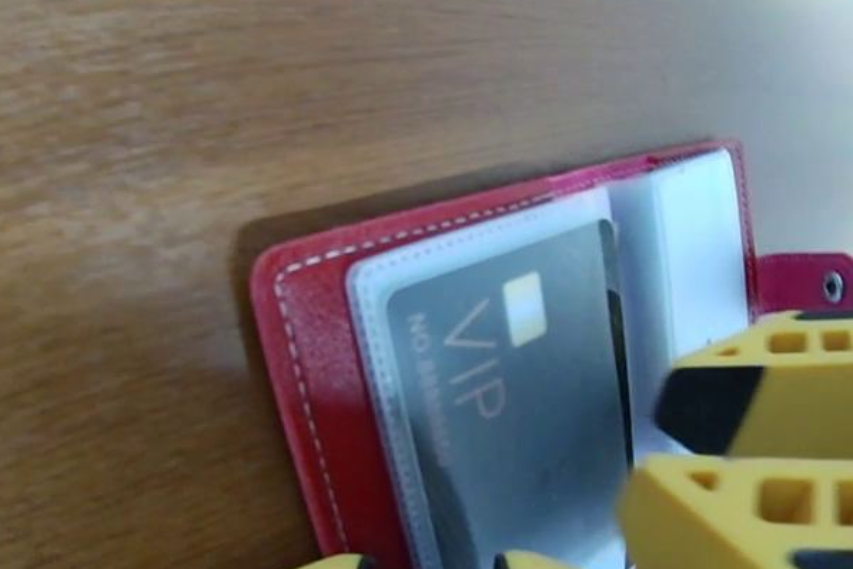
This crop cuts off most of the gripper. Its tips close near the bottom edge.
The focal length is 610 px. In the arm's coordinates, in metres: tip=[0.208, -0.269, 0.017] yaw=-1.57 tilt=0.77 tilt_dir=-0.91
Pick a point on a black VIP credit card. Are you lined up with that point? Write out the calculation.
Black VIP credit card: pixel (508, 341)
Going straight down, the gripper lands at: (423, 547)
Offset right in the picture ≈ 0.018 m
Offset up in the picture ≈ 0.035 m
Picture right, in the arm's axes = (cos(yaw), sin(yaw)) = (cos(-1.57), sin(-1.57)) = (0.001, -1.000)
Picture up, in the arm's axes = (-sin(yaw), cos(yaw)) = (1.000, 0.001)
Move = offset right * picture right + offset up * picture up = 0.018 * (0.001, -1.000) + 0.035 * (1.000, 0.001) = (0.035, -0.018) m
Target = tip + move = (0.208, -0.269) + (0.035, -0.018) = (0.243, -0.287) m
Length of the move = sqrt(0.035^2 + (-0.018)^2) = 0.039 m
Lined up (within 0.02 m)? 0.039 >= 0.02, so no
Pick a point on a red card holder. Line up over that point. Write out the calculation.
Red card holder: pixel (297, 277)
Going straight down, the gripper lands at: (423, 547)
Offset right in the picture ≈ -0.022 m
Offset up in the picture ≈ 0.047 m
Picture right, in the arm's axes = (cos(yaw), sin(yaw)) = (cos(-1.57), sin(-1.57)) = (0.001, -1.000)
Picture up, in the arm's axes = (-sin(yaw), cos(yaw)) = (1.000, 0.001)
Move = offset right * picture right + offset up * picture up = -0.022 * (0.001, -1.000) + 0.047 * (1.000, 0.001) = (0.047, 0.022) m
Target = tip + move = (0.208, -0.269) + (0.047, 0.022) = (0.255, -0.247) m
Length of the move = sqrt(0.047^2 + 0.022^2) = 0.052 m
Lined up before moving (within 0.02 m)? 0.052 >= 0.02, so no
